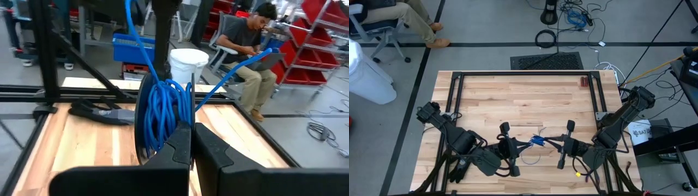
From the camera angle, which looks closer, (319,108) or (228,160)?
(228,160)

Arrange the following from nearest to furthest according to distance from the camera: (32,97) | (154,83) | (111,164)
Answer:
(154,83) < (111,164) < (32,97)

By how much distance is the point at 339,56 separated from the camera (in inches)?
128.17

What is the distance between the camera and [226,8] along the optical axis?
13.301 feet

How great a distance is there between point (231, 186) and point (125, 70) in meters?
2.27

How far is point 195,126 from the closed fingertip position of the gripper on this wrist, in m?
0.01

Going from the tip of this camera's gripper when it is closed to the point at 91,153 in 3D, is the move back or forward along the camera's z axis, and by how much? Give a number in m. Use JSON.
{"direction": "forward", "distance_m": 0.342}

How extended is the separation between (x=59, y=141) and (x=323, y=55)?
12.745ft

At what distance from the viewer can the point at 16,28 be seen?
1905 millimetres

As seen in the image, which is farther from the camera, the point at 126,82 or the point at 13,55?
the point at 13,55

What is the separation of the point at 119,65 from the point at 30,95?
212.9 centimetres

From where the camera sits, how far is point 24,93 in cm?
57.4

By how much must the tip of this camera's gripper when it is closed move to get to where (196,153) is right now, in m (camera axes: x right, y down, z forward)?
(0.000, 0.008, -0.023)

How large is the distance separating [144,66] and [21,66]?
4.677ft

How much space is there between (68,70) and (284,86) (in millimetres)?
3269

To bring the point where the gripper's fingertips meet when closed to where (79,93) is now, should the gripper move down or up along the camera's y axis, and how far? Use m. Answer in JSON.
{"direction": "up", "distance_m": 0.039}

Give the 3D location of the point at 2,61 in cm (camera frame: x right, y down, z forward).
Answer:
(-200.6, -43.1, 202.3)

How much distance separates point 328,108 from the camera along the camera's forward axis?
3157mm

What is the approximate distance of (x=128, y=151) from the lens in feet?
1.58

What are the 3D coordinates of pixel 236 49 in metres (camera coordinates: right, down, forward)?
(0.683, -0.556, 1.964)

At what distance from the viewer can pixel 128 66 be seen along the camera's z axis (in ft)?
7.04

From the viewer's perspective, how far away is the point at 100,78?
0.58m

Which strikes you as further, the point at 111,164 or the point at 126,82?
the point at 126,82

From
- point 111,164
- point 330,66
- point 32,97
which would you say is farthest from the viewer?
point 330,66

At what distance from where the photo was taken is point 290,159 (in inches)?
22.44

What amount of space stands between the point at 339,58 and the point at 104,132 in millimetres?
4390

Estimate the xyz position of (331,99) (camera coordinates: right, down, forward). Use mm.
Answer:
(3192, 8, 3570)
